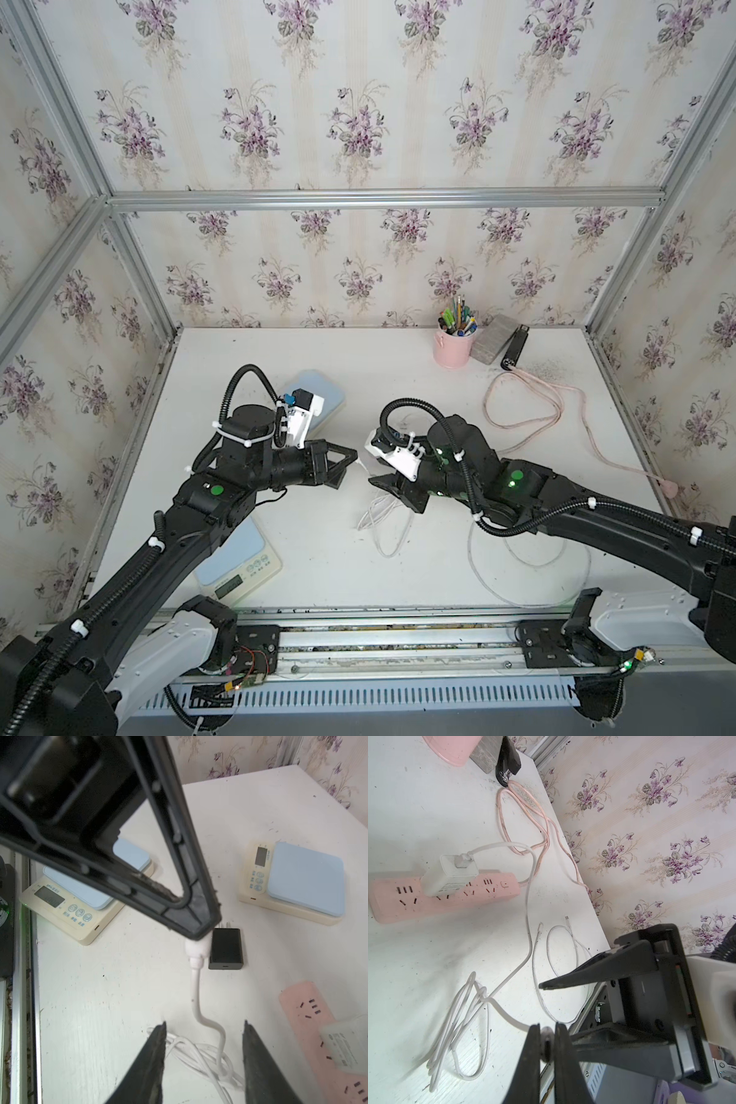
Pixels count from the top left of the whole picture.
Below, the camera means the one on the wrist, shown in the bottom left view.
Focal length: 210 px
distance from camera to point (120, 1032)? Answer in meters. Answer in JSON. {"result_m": 0.262}
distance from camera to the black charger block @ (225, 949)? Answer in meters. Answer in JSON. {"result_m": 0.280}
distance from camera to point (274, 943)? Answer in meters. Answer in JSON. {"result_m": 0.313}
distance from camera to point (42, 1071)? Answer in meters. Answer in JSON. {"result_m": 0.247}
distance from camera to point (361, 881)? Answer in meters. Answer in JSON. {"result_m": 0.374}
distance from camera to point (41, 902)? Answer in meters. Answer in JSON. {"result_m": 0.332}
